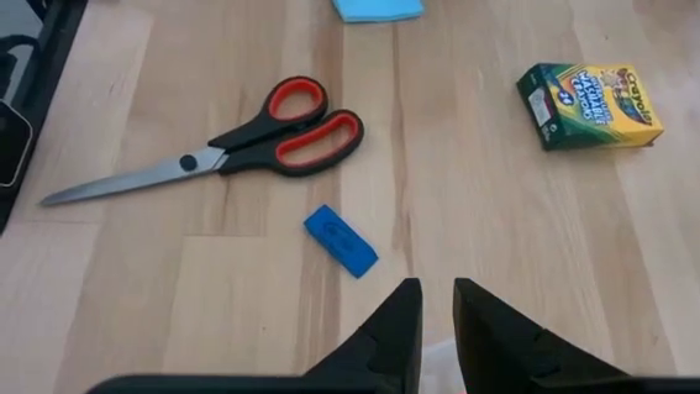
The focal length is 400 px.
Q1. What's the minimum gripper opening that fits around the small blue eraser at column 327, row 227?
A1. Probably around 2.0cm.

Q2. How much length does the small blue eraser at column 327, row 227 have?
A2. I'd say 4.9cm.

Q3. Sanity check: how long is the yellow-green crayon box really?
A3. 10.7cm, roughly.

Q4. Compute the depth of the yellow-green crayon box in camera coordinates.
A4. About 32.7cm.

